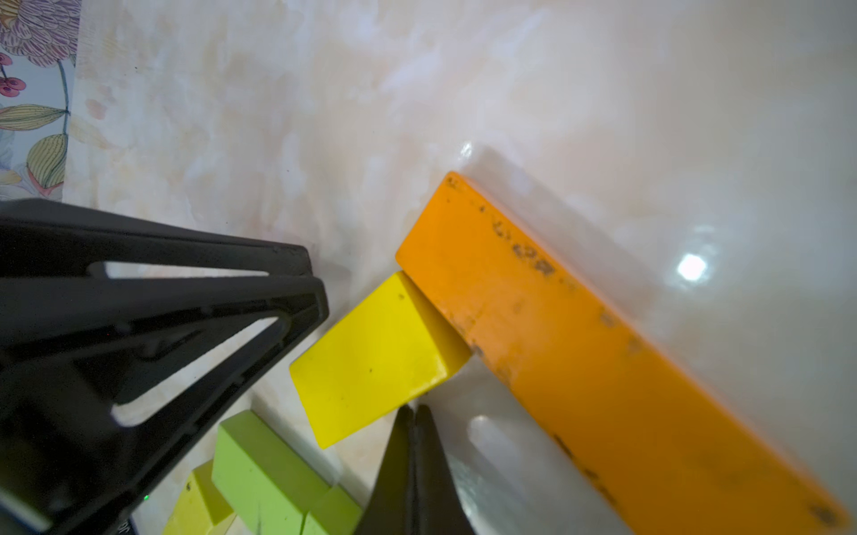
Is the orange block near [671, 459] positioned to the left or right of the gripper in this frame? Right.
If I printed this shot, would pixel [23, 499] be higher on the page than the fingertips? No.
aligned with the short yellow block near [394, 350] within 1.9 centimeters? No.
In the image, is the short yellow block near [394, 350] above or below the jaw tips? Above.
